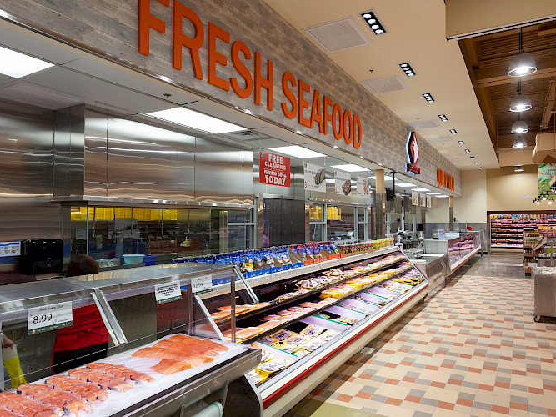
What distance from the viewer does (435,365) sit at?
4.50 m

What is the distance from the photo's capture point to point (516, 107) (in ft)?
20.5

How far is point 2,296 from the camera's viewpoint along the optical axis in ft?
5.82

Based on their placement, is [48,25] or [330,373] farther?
[330,373]

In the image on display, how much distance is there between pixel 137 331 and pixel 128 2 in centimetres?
227

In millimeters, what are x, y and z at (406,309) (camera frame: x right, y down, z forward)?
(2158, 1699, 6338)

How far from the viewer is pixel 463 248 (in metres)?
12.8

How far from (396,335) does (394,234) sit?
671 cm

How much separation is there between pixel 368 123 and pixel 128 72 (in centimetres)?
500

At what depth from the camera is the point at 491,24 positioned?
4170 mm

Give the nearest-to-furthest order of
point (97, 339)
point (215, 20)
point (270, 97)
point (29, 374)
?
point (29, 374) < point (97, 339) < point (215, 20) < point (270, 97)

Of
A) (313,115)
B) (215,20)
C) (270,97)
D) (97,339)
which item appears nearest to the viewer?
(97,339)

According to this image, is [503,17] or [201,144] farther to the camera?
[201,144]

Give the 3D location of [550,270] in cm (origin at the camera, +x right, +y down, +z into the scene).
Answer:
(493, 113, 661)

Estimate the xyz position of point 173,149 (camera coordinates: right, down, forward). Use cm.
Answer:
(-129, -74, 499)

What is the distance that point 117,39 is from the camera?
276cm

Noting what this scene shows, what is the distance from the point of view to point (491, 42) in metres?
7.24

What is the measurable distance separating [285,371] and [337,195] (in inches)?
222

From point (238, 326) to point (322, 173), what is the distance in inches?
134

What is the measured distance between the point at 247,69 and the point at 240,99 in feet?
1.14

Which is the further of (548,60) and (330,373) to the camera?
(548,60)

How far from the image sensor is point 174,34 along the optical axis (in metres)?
3.14

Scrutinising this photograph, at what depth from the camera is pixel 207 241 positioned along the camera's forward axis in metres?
5.75
